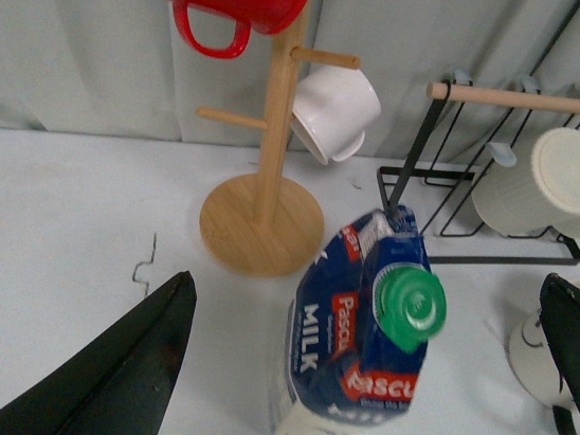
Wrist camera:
Does the green cap at column 410, row 300 measure less than 4.9 cm from side to side?
A: Yes B: No
Answer:
A
How far does the mug rack at column 438, row 175 lie from the point of view of this shot?
A: 255.8 cm B: 53.2 cm C: 116.7 cm
Answer:
B
what is distance of the small white mug at column 560, row 180 to the camera
A: 75.3 cm B: 22.4 cm C: 50.3 cm D: 33.6 cm
Answer:
D
